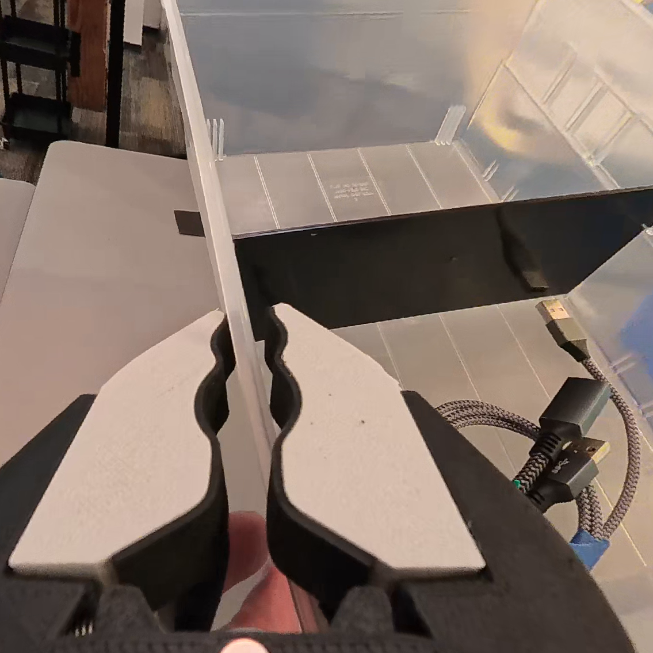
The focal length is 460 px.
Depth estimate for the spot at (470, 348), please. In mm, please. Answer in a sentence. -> The photo places the spot at (470, 348) at a depth of 239 millimeters.
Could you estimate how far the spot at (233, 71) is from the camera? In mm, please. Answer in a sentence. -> The estimated depth of the spot at (233, 71) from the camera is 250 millimeters.
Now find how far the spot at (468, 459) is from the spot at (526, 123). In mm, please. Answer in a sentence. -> Going straight from the spot at (526, 123) to the spot at (468, 459) covers 261 millimeters.
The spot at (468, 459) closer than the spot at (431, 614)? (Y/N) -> N
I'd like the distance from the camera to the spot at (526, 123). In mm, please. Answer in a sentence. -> The scene depth at the spot at (526, 123) is 291 millimeters.
